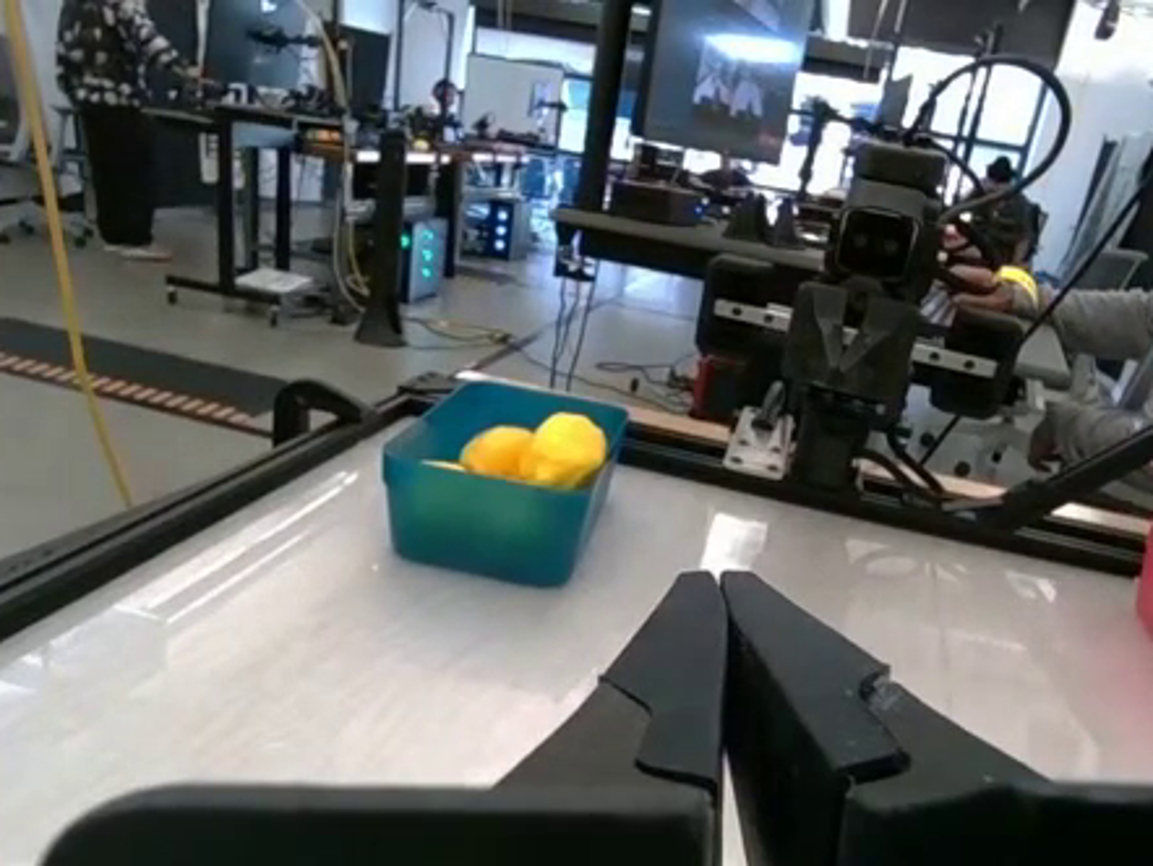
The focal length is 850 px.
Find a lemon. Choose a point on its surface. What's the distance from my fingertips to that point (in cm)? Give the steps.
Where the fingertips would meet: at (716, 625), depth ≈ 11.0 cm
Lemon: at (564, 457), depth ≈ 51.0 cm
Ahead = object depth - fingertip depth = 51.0 - 11.0 = 40.0 cm
Right of the fingertips ≈ -5.4 cm
Down from the fingertips ≈ -3.1 cm
Straight-line distance = √(ahead² + right² + down²) = √(40.0² + (-5.4)² + (-3.1)²) = 40.5 cm
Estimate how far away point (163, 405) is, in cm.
287.1
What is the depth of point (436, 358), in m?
3.809
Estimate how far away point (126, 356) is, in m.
3.290
